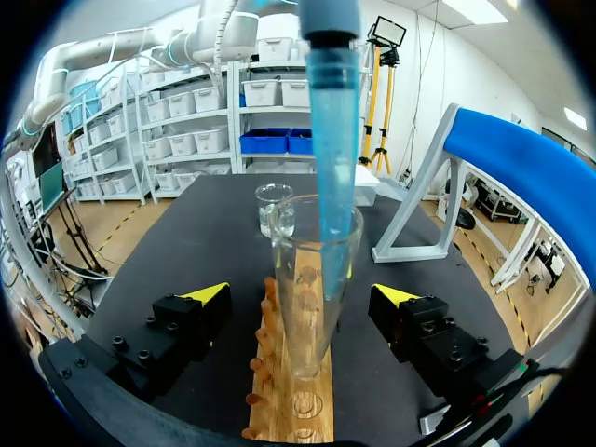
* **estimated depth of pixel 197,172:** 177 cm.
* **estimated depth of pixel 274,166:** 201 cm.
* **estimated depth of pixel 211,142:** 161 cm.
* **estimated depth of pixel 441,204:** 179 cm.
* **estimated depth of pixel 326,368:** 11 cm.
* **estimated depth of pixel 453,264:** 29 cm.
